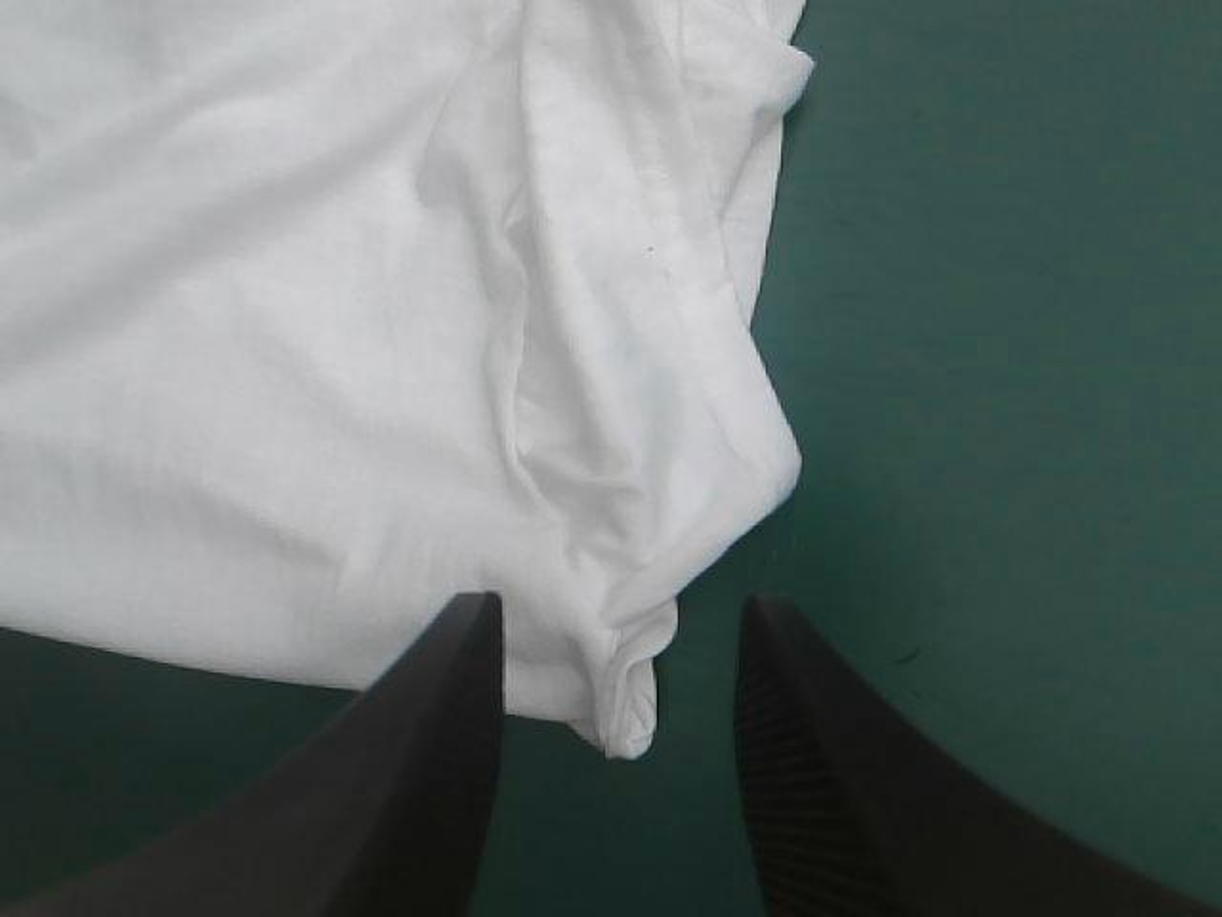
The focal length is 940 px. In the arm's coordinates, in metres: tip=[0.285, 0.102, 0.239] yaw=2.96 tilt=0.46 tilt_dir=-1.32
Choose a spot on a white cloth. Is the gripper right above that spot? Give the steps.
White cloth: at (379, 285)
Spot straight below the gripper: (710, 565)
Gap right in the picture ≈ -0.106 m
Gap up in the picture ≈ 0.080 m
Picture right, in the arm's axes = (cos(yaw), sin(yaw)) = (cos(2.96), sin(2.96)) = (-0.984, 0.181)
Picture up, in the arm's axes = (-sin(yaw), cos(yaw)) = (-0.181, -0.984)
Move = gap right * picture right + gap up * picture up = -0.106 * (-0.984, 0.181) + 0.080 * (-0.181, -0.984) = (0.090, -0.098) m
Goal = tip + move = (0.285, 0.102) + (0.090, -0.098) = (0.375, 0.004) m
Length of the move = sqrt(0.090^2 + (-0.098)^2) = 0.133 m
Lined up (within 0.02 m)? 0.133 >= 0.02, so no
